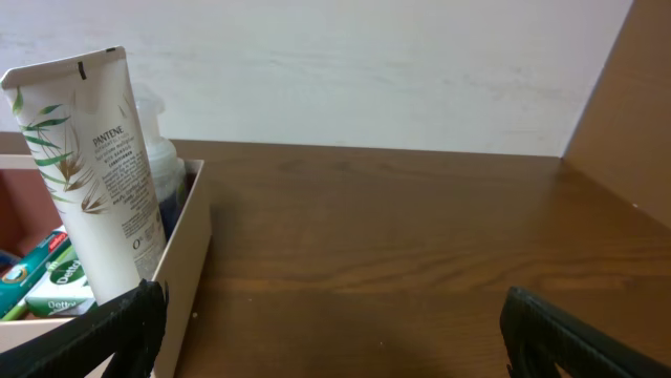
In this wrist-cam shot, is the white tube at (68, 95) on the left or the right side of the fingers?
Left, that's it.
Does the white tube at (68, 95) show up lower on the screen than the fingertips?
No.
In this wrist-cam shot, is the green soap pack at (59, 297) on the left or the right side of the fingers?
Left, that's it.
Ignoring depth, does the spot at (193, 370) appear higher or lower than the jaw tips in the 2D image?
In the 2D image, the spot at (193, 370) appears lower than the jaw tips.
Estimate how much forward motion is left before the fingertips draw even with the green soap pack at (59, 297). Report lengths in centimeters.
12.7 centimeters more.
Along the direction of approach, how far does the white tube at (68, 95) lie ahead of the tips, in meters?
Around 0.090 meters forward.
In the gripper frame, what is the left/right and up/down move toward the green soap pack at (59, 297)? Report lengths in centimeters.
Move the gripper 21.1 centimeters left and 11.4 centimeters down.
